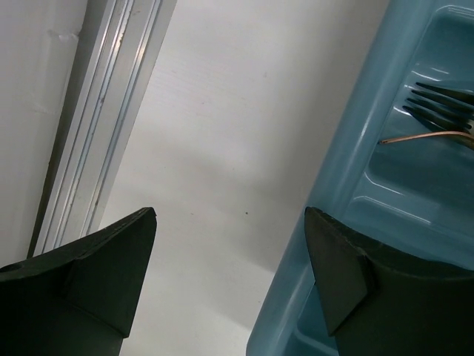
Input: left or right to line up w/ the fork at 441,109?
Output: right
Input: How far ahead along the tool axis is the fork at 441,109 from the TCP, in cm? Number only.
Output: 8.8
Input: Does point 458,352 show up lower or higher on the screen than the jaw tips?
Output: lower
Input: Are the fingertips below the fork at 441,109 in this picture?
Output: yes
